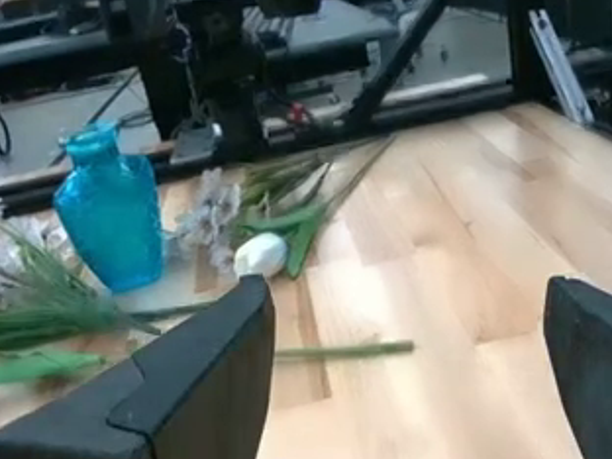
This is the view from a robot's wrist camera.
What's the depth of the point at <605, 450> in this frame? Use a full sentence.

As far as I can tell, the point at <605, 450> is 8.5 cm from the camera.

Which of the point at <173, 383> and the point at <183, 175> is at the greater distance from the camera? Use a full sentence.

Checking the point at <173, 383> against the point at <183, 175>, the farther from the camera turns out to be the point at <183, 175>.

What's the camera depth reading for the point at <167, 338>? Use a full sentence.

From the lens, the point at <167, 338> is about 8.3 cm away.

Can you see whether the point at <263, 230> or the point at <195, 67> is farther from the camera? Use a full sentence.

Of the point at <263, 230> and the point at <195, 67>, the one with the larger depth is the point at <195, 67>.

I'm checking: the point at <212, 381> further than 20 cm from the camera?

No.

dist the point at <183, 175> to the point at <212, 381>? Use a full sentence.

The actual distance between the point at <183, 175> and the point at <212, 381> is close to 69.6 cm.

